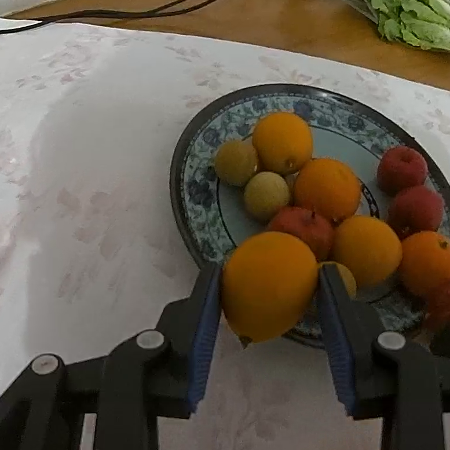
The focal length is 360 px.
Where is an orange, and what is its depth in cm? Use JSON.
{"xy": [327, 186], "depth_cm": 17.0}
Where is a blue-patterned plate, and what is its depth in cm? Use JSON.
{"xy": [350, 132], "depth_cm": 24.2}
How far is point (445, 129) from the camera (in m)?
0.296
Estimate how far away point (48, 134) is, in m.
0.185
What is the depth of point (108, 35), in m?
0.268
